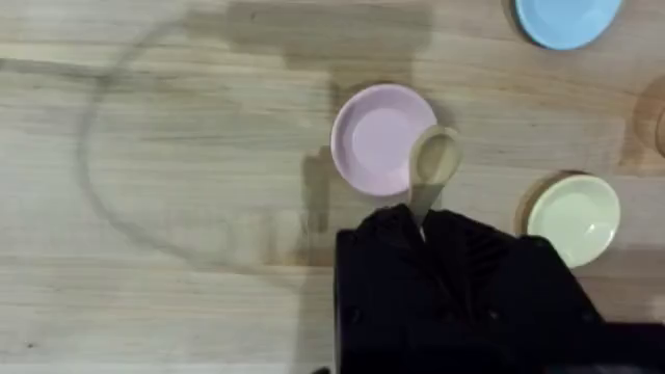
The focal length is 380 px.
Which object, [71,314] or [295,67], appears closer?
[295,67]

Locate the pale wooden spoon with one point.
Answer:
[435, 159]

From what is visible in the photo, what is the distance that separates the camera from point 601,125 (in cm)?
29.9

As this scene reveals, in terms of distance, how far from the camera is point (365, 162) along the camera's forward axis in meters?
0.281

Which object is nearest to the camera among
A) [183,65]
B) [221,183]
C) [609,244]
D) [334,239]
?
[183,65]

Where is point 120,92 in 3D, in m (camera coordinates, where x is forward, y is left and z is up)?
(0.254, 0.141, 0.066)

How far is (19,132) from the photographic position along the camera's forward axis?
0.831 ft

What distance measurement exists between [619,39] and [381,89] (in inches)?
7.39

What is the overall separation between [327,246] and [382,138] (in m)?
0.095

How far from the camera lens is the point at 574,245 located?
0.319 meters

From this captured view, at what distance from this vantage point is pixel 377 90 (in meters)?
0.261

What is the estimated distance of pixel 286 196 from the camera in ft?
0.936

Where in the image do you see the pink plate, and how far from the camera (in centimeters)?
[381, 140], 27.8 centimeters

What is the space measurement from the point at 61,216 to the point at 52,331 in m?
0.096

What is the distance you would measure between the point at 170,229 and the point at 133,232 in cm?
2.7

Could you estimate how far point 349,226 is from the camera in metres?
0.297

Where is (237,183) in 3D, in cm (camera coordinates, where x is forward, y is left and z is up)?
(27.8, 6.8, 0.5)

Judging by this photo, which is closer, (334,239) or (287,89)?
(287,89)

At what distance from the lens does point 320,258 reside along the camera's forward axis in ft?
0.990
